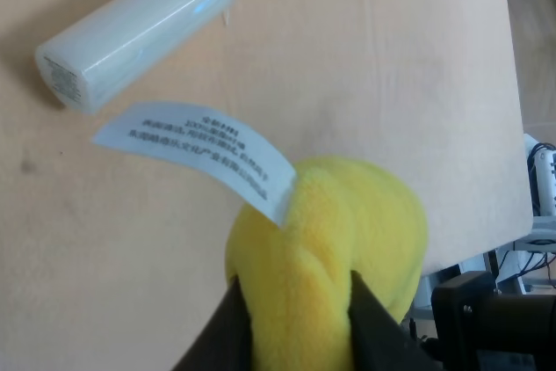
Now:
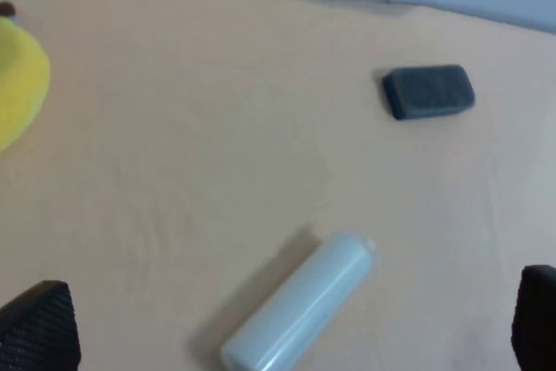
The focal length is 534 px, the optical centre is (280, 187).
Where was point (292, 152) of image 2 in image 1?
out of view
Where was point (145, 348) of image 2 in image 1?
out of view
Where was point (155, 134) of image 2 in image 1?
out of view
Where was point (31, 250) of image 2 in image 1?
out of view
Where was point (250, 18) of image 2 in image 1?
out of view
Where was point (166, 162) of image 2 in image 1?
out of view
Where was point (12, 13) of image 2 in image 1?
out of view
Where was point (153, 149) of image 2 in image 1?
out of view
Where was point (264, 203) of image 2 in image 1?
out of view
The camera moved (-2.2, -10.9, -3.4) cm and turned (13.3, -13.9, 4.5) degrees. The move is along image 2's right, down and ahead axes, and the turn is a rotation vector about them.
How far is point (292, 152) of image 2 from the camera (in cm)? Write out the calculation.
Match in image 1: out of view, so can't triangulate
Depth ≈ 49.1 cm
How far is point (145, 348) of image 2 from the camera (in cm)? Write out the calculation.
Match in image 1: out of view, so can't triangulate
Depth ≈ 38.2 cm
